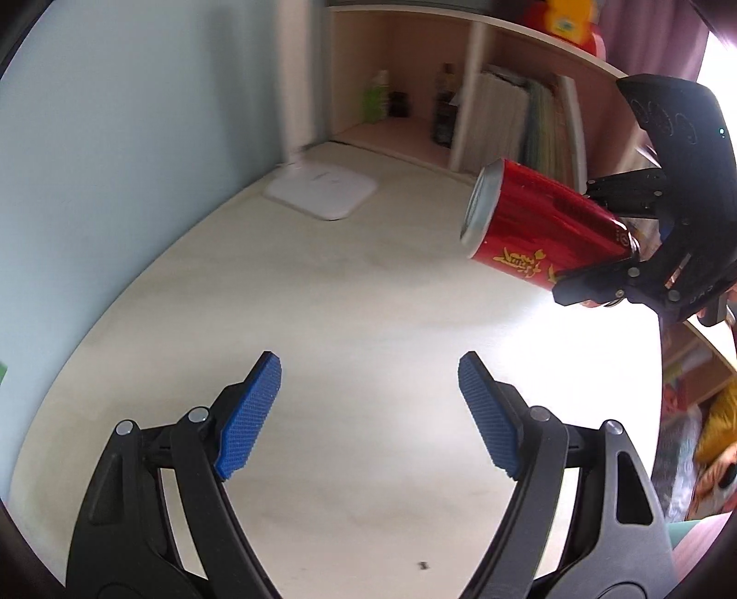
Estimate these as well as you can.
far object the can vs pixel <389, 92>	Pixel <389, 92>
camera proximity pixel <265, 272> vs pixel <399, 228>	Pixel <265, 272>
pixel <270, 106> depth (from camera)	390mm
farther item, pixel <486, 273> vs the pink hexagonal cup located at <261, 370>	Pink hexagonal cup not visible
